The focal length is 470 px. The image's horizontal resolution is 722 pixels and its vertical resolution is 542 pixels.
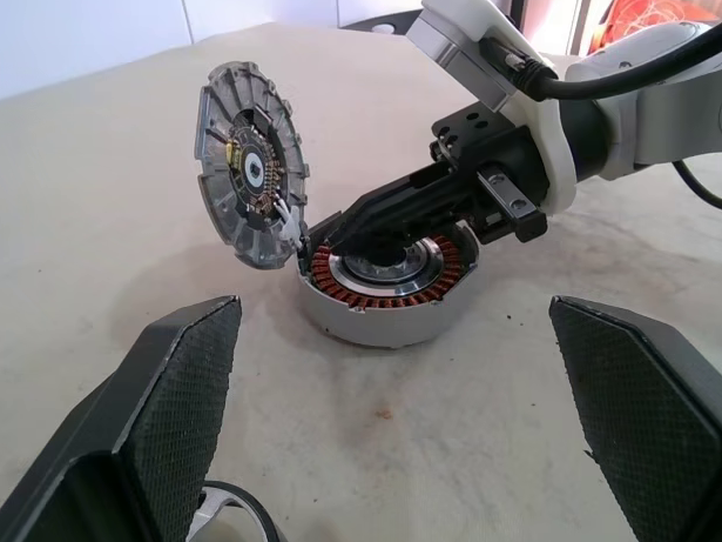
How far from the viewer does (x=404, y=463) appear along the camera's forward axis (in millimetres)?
164

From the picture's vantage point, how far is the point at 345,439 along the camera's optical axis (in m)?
0.173

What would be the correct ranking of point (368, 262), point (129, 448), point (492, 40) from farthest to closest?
point (368, 262) > point (492, 40) > point (129, 448)

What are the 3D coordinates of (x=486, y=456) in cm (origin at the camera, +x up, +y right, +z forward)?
(-6.7, 4.5, 16.5)

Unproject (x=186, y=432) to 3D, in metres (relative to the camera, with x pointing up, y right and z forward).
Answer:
(-0.026, -0.028, 0.072)

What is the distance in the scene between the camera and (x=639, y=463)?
71 millimetres

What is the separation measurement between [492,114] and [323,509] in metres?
0.171

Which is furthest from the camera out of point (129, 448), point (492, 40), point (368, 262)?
point (368, 262)

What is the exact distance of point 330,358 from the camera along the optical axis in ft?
0.675

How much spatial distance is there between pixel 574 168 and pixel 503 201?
5.0cm

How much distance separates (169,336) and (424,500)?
116 mm

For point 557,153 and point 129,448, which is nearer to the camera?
point 129,448

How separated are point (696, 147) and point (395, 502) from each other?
0.616ft

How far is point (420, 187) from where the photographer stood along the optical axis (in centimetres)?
21.2

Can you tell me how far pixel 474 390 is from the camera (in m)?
0.188

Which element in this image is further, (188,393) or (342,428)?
(342,428)

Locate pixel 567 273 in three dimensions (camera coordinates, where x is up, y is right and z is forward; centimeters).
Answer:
(-0.2, 11.1, 24.7)

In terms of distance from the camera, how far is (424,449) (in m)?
0.169

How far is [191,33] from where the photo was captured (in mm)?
716

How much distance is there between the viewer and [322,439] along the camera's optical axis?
17.3 cm

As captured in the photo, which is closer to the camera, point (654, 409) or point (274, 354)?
point (654, 409)

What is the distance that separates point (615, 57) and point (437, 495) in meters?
0.192

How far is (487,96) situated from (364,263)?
0.299ft
